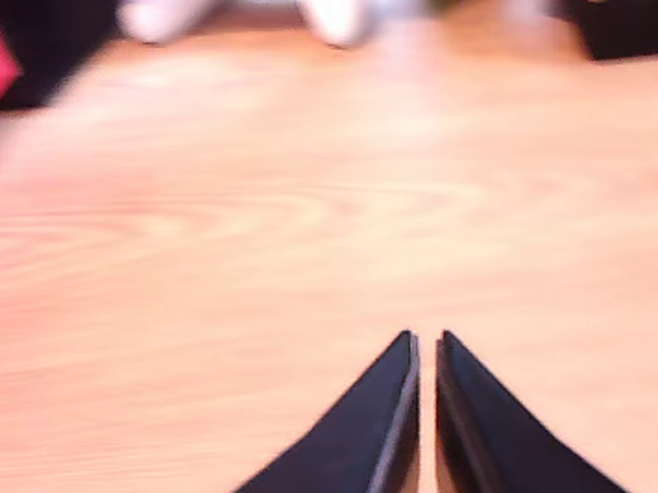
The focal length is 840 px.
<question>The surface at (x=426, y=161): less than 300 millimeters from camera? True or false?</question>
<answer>false</answer>
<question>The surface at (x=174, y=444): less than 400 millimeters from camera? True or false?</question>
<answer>true</answer>
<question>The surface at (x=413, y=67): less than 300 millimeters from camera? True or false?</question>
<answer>false</answer>
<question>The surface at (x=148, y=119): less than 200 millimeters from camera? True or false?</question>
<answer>false</answer>
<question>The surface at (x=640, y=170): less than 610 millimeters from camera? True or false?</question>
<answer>true</answer>
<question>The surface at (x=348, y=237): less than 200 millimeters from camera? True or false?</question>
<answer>false</answer>
